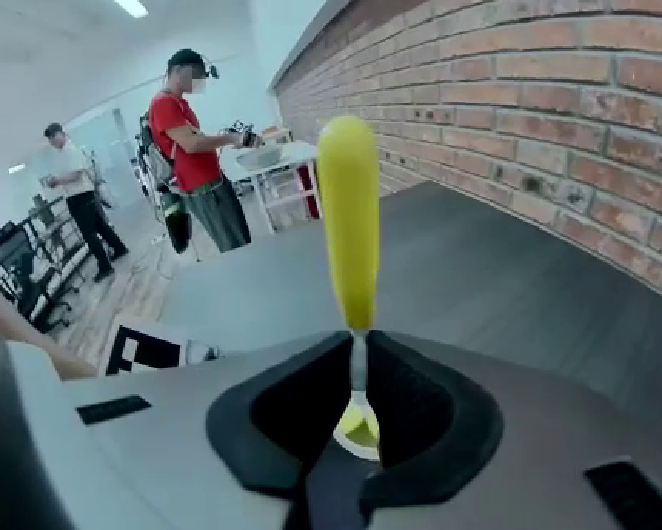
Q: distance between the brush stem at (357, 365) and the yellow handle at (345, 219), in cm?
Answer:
around 7.1 cm
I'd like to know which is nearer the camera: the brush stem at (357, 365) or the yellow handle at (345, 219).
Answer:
the yellow handle
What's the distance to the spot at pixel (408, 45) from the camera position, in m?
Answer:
around 0.462 m
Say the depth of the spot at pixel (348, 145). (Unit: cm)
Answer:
around 6.1 cm
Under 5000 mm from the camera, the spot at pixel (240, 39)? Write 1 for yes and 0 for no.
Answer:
1
